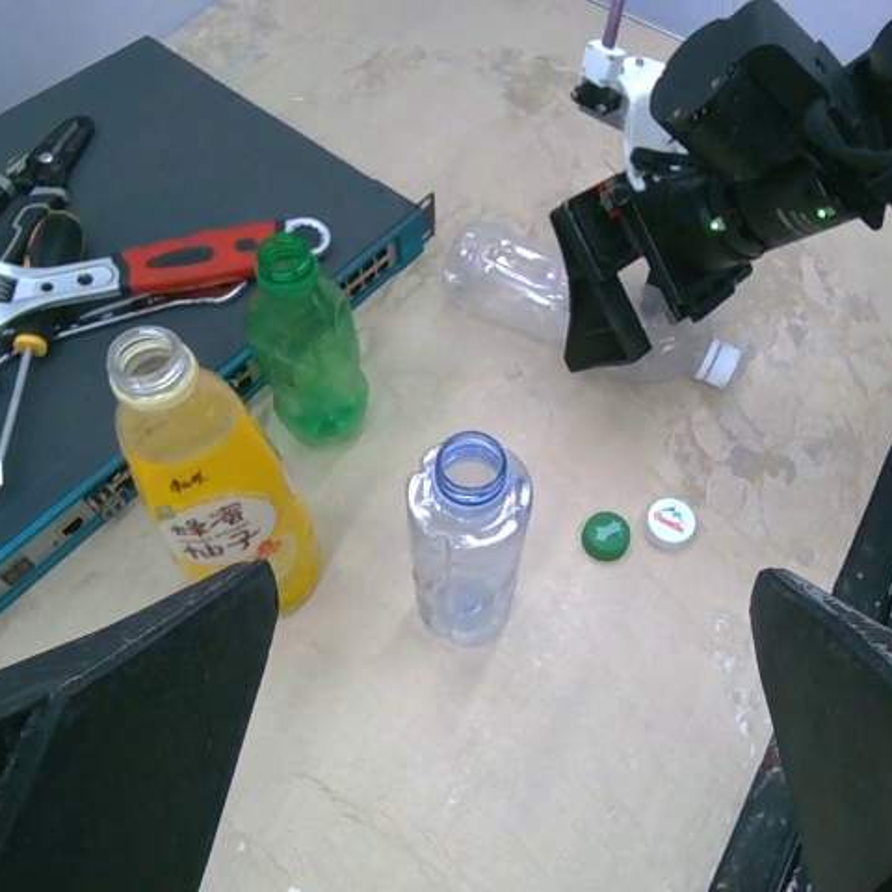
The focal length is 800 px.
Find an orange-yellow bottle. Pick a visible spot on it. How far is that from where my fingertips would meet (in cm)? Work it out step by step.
Where the fingertips would meet: pixel (511, 582), depth ≈ 14.8 cm
Orange-yellow bottle: pixel (231, 515), depth ≈ 36.6 cm
Forward = object depth - fingertip depth = 36.6 - 14.8 = 21.8 cm
Right of the fingertips ≈ -13.9 cm
Down from the fingertips ≈ 0.6 cm
Straight-line distance = √(forward² + right² + down²) = √(21.8² + (-13.9)² + 0.6²) = 25.9 cm
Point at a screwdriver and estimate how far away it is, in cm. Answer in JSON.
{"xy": [56, 246], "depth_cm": 49.6}
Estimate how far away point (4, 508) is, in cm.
43.7
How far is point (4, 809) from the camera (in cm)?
7.4
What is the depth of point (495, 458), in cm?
33.7
